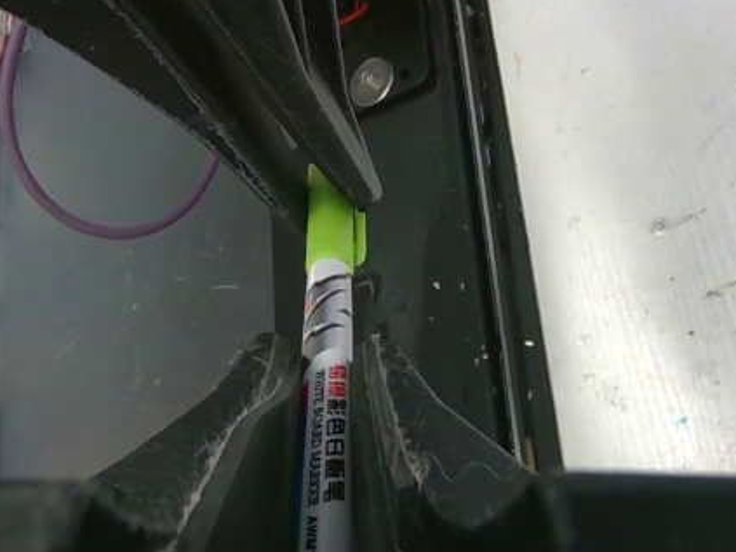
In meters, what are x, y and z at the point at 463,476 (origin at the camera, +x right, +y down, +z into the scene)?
(0.010, 0.021, 0.079)

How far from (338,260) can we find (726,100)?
0.224m

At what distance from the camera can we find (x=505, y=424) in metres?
0.346

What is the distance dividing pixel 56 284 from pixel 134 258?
10.5 centimetres

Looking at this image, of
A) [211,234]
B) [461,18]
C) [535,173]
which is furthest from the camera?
[211,234]

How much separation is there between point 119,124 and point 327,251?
48.7cm

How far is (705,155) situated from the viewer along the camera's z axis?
0.315m

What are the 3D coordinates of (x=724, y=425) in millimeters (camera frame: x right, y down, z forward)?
(134, 56, 290)

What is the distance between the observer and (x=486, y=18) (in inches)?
15.76

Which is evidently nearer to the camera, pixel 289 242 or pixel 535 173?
pixel 535 173

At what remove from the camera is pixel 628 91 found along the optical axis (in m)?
0.341

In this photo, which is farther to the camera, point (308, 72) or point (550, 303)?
point (550, 303)

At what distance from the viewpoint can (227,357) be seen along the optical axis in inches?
18.37

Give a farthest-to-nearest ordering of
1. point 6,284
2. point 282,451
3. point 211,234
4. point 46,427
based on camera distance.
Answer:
point 6,284 → point 46,427 → point 211,234 → point 282,451

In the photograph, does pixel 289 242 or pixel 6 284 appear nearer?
pixel 289 242

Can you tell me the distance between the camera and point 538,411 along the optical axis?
0.337 metres

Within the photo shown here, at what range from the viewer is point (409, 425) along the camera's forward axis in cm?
9.6

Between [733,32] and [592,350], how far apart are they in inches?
5.75

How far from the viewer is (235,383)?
0.112 m

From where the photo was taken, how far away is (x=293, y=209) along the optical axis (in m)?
0.181

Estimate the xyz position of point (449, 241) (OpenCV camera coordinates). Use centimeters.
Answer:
(4.1, -1.8, 38.1)

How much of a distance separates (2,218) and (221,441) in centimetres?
69.0
